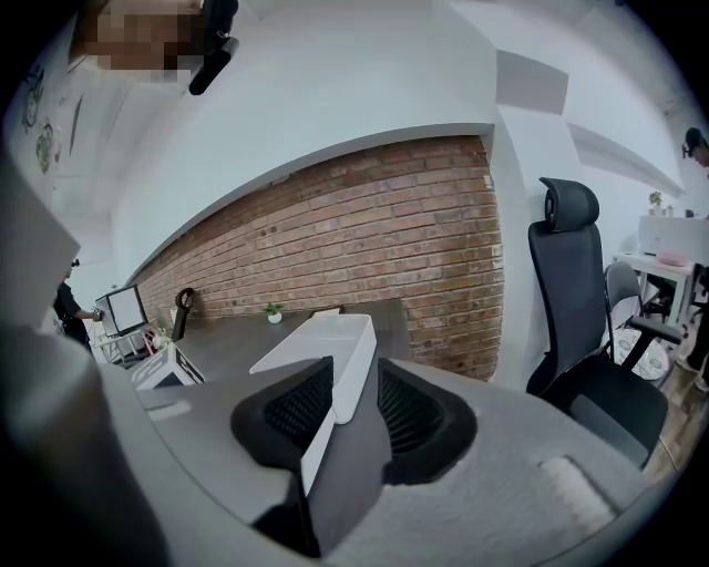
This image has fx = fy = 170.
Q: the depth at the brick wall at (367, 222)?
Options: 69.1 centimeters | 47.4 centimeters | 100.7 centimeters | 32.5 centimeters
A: 69.1 centimeters
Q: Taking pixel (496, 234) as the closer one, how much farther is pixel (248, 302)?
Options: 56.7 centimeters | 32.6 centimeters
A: 32.6 centimeters
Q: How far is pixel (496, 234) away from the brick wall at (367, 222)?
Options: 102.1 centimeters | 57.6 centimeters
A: 57.6 centimeters
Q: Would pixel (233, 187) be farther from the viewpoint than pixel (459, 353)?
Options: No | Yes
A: No
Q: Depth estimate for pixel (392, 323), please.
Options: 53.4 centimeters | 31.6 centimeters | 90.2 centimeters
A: 53.4 centimeters
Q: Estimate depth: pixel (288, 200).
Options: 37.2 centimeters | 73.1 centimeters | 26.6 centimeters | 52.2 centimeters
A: 73.1 centimeters
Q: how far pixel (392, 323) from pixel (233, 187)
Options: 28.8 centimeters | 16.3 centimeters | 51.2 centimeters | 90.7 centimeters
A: 90.7 centimeters
